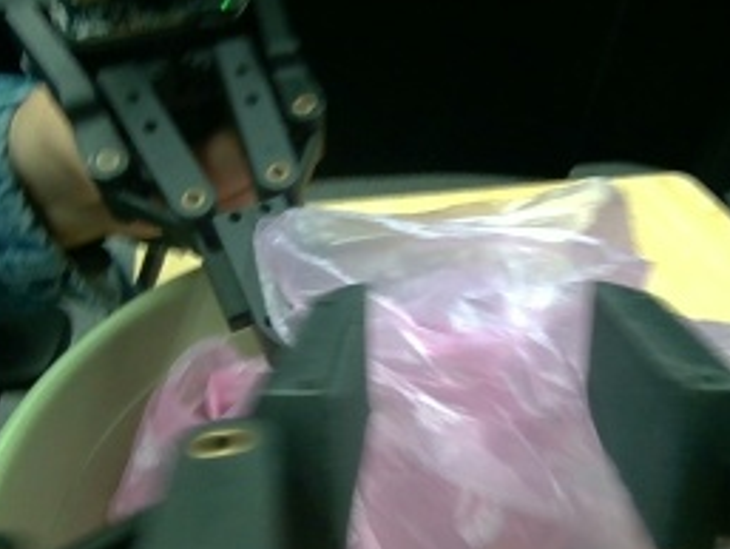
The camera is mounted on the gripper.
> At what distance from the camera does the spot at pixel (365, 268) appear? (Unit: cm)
about 14.6 cm
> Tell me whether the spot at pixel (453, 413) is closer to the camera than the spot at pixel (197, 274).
yep
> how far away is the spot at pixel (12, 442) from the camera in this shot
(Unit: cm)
about 17.8 cm
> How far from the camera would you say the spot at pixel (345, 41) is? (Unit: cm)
about 124.5 cm
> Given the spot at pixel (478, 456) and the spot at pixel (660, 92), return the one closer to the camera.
the spot at pixel (478, 456)
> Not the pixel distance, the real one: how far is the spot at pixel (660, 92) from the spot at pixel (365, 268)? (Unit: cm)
about 159.9 cm
